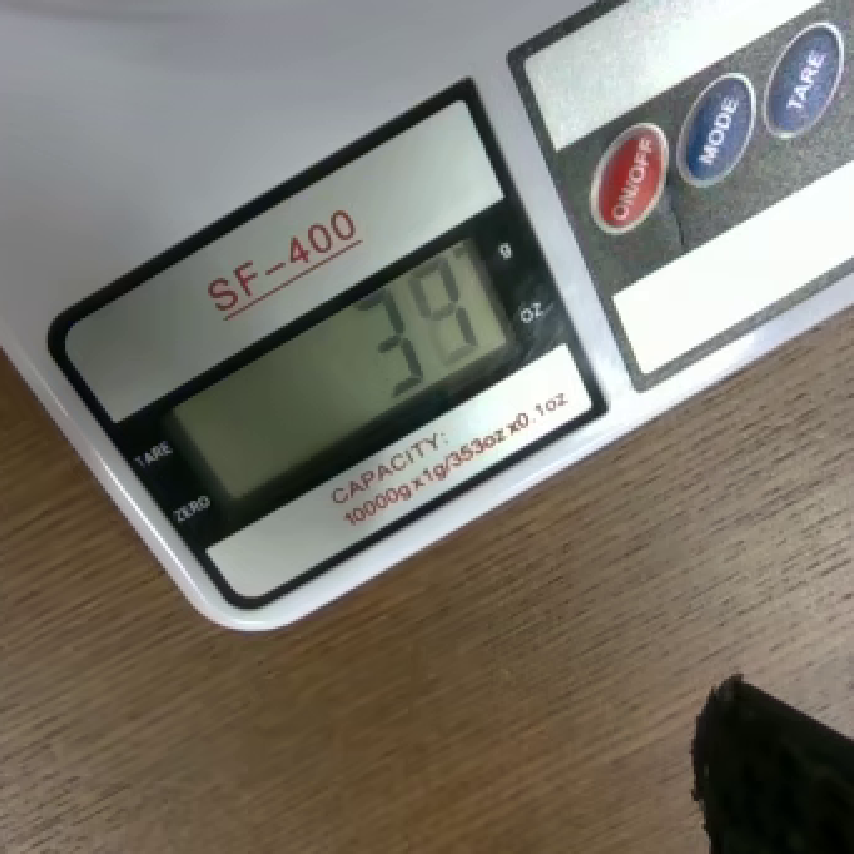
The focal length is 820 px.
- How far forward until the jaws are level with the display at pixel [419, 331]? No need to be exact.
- Approx. 4 cm
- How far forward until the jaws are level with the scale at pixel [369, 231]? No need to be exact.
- Approx. 4 cm
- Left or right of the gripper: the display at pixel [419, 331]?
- Right
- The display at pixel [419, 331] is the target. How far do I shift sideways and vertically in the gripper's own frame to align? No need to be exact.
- 1 cm right and 3 cm up
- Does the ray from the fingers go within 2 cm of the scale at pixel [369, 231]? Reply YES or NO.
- NO
